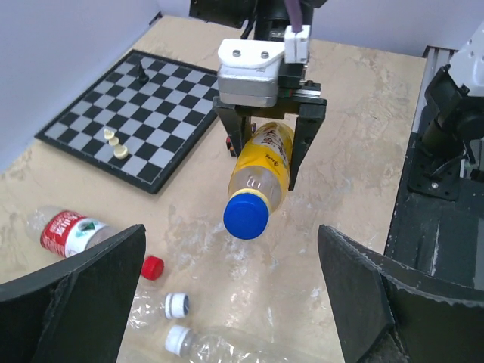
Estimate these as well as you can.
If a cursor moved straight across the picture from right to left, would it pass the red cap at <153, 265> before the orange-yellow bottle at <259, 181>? No
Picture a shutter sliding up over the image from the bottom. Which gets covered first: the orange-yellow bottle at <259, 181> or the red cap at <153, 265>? The red cap
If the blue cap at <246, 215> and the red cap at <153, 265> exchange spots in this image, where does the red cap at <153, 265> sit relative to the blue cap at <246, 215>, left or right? Right
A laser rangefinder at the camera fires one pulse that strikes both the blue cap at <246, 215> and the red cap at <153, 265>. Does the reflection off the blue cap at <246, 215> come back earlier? Yes
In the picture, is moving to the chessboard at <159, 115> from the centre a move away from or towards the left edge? Towards
